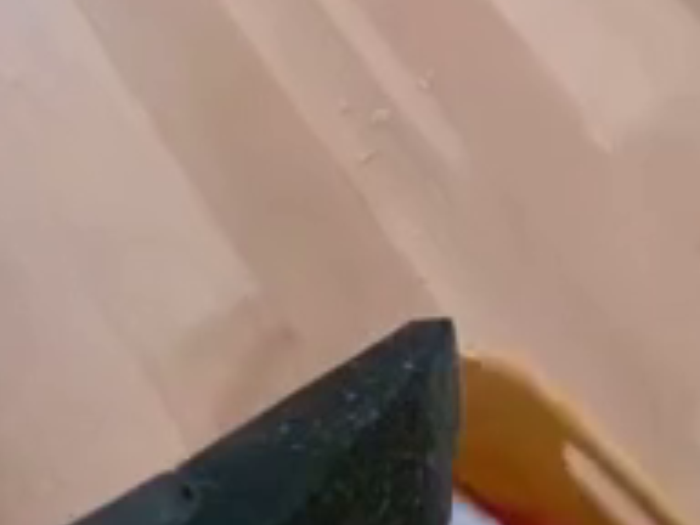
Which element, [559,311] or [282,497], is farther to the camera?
[559,311]

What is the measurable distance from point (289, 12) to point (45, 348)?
162 mm

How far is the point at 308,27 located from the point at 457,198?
100 mm

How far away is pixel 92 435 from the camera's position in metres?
0.425

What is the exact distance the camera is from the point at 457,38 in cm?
49.0

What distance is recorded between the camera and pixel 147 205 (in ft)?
1.522

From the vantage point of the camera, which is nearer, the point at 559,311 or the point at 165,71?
the point at 559,311

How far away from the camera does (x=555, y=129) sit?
1.527 feet

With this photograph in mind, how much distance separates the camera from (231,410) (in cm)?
42.5

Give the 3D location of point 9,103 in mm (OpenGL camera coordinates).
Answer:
(-124, 61, -489)

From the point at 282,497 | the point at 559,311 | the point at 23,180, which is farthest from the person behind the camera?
the point at 23,180

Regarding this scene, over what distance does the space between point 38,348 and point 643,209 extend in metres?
0.217

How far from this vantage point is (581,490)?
34.8cm

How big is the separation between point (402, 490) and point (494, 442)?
279 millimetres

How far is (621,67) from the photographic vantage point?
1.564 ft

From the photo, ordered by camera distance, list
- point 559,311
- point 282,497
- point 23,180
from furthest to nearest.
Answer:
point 23,180, point 559,311, point 282,497

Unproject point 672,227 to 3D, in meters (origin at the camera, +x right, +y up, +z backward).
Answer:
(0.122, 0.013, -0.441)

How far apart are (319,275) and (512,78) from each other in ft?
0.370

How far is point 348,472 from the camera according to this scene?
0.084 m

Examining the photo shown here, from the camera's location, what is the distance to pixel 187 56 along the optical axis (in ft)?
1.620

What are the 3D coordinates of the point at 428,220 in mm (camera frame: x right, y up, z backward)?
(30, 16, -452)
